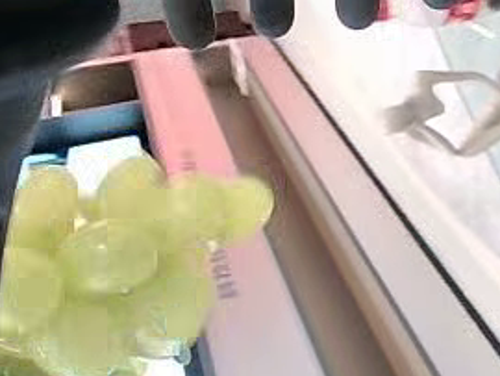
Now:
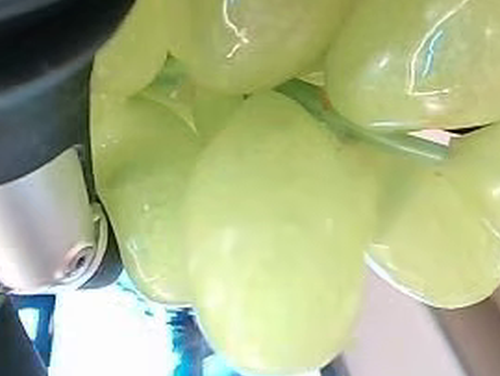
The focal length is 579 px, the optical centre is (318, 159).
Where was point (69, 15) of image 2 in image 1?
on the gripper
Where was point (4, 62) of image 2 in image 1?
on the gripper
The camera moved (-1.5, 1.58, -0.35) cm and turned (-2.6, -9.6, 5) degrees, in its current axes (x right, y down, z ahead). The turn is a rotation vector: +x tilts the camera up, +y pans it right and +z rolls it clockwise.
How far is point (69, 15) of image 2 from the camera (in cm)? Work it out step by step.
Match in image 1: it moves with the camera, so can't triangulate
Depth ≈ 5.4 cm
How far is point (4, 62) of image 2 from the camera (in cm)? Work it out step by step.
Match in image 1: it moves with the camera, so can't triangulate
Depth ≈ 5.1 cm
